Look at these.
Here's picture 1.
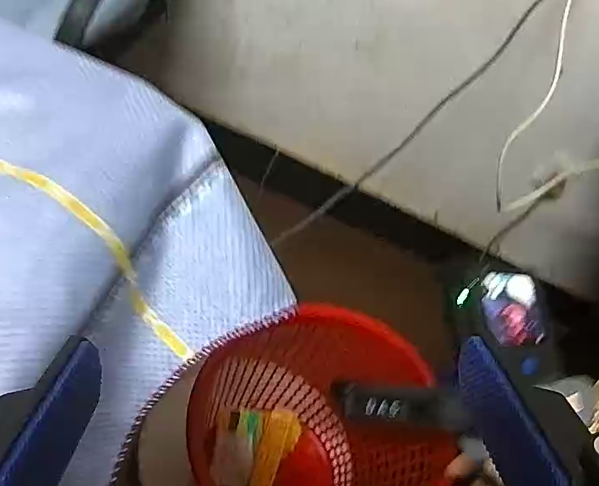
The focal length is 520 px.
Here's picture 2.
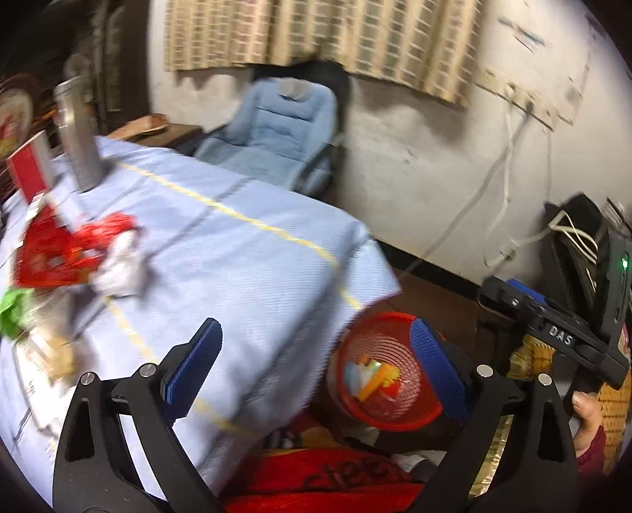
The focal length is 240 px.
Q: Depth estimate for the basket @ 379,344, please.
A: Somewhere near 464 millimeters.
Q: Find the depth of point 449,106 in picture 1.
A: I'd estimate 978 millimeters.
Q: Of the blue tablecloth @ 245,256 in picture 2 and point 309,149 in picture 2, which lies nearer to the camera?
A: Should be the blue tablecloth @ 245,256 in picture 2.
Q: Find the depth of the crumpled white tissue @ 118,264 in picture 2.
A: Around 156 millimeters.
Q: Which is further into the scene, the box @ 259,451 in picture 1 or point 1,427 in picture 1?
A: The box @ 259,451 in picture 1, it's more distant.
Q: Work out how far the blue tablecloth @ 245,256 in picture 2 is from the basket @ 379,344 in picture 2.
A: Around 371 millimeters, point to point.
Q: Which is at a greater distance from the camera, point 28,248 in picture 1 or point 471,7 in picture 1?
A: Point 471,7 in picture 1 is the more distant one.
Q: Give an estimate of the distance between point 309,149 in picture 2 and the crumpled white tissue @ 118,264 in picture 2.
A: About 805 millimeters apart.
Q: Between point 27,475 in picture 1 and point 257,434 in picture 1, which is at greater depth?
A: Point 257,434 in picture 1 lies farther out.
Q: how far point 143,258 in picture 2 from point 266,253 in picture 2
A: Looks like 129 millimeters.
